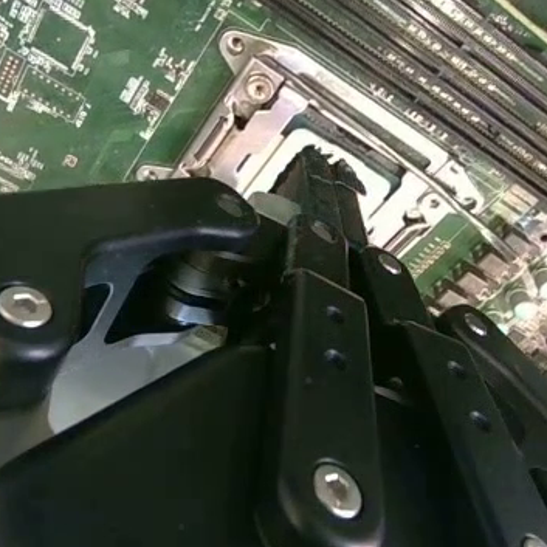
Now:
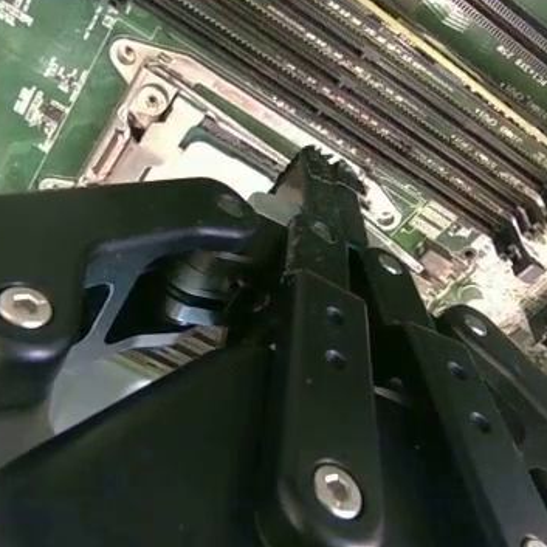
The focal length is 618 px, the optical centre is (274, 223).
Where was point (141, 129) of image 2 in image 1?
[244, 117]
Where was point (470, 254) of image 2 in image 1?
[546, 238]
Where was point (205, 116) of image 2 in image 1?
[308, 105]
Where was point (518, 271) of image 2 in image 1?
out of view
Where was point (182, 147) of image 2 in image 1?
[283, 135]
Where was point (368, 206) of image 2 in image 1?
[453, 191]
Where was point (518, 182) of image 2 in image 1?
out of view
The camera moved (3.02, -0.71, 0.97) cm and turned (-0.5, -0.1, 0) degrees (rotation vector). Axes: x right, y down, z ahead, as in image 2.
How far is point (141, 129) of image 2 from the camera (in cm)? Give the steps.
Same point in image 1: (244, 117)
Lens distortion: small
With the camera's turn undone = (244, 117) rotated by (0.5, 0.1, 0) degrees = (245, 111)
Parallax in x = 245 − 141 = 104 px
Pixels from centre = 245 − 274 = -29 px
Depth = (focal length × move right − pixels from centre × move ahead) ÷ parallax = (618 × 3.02 − (-29) × 0.97) ÷ 104 = (1866.36 − (-28.13)) ÷ 104 = 1894.49 ÷ 104 = 18.2 cm
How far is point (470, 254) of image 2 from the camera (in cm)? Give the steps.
Same point in image 1: (546, 238)
Lens distortion: small
With the camera's turn undone = (546, 238) rotated by (0.5, 0.1, 0) degrees = (547, 233)
Parallax in x = 547 − 470 = 77 px
Pixels from centre = 547 − 274 = 273 px
Depth = (focal length × move right − pixels from centre × move ahead) ÷ parallax = (618 × 3.02 − 273 × 0.97) ÷ 77 = (1866.36 − 264.81) ÷ 77 = 1601.55 ÷ 77 = 20.8 cm
